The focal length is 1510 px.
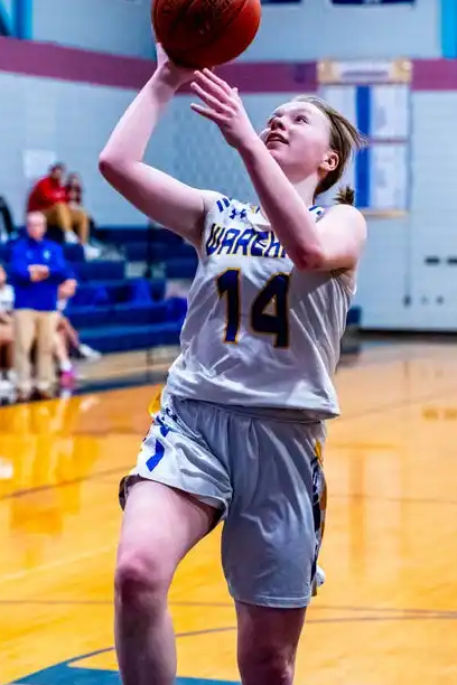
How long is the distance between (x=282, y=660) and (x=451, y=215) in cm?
1806

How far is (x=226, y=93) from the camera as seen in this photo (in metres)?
3.42

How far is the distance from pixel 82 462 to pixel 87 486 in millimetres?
893

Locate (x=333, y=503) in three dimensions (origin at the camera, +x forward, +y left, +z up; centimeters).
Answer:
(833, -58, -89)

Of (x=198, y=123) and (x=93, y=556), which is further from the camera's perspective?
(x=198, y=123)

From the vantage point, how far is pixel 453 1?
20.8m

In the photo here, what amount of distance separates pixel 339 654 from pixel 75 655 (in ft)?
3.01

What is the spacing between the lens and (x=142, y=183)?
11.8 ft

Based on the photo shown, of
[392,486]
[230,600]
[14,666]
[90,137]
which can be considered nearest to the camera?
[14,666]

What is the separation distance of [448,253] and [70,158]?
217 inches

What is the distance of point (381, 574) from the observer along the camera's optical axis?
21.3 feet

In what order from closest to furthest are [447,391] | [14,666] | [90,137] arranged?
[14,666]
[447,391]
[90,137]

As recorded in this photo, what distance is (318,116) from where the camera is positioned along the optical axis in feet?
12.3

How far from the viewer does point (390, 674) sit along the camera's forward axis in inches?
196

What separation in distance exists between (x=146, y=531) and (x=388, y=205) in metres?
18.5

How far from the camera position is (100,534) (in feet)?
24.2

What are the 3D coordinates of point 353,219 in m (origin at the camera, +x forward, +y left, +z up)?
(3.64, -0.30, 0.30)

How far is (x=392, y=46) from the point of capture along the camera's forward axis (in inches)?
837

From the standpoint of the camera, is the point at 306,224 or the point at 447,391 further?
the point at 447,391

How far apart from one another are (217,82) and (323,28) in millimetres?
18631

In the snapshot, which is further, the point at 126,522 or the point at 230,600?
the point at 230,600

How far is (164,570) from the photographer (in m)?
3.24

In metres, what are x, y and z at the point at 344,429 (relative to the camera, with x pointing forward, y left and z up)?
(11.38, -0.88, -0.66)
